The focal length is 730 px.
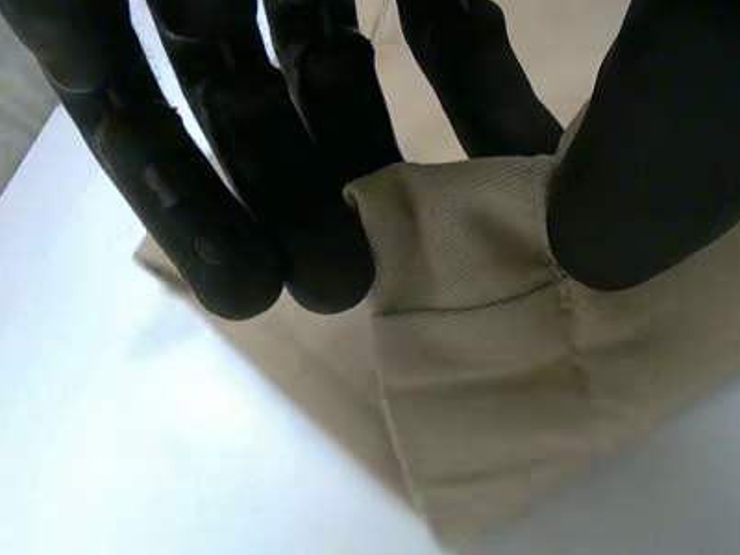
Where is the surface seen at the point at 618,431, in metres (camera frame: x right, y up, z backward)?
(0.063, -0.039, -0.178)

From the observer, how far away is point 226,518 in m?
0.25

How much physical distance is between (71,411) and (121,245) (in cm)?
9.2

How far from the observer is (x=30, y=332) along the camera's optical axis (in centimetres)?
41.4

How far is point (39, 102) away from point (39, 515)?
381mm

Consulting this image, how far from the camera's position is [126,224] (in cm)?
39.9

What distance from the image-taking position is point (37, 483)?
33.7 cm

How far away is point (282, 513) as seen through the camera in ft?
0.77

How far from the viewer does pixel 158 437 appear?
295 millimetres

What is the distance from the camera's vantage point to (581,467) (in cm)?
18.2

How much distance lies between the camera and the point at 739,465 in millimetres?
162

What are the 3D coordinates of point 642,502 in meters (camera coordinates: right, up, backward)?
(0.066, -0.055, -0.170)

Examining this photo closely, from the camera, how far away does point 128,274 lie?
14.47 inches

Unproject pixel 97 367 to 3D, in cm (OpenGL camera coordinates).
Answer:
(-12.8, -4.3, -34.8)

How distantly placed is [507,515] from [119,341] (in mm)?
223

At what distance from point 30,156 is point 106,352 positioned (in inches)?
11.66
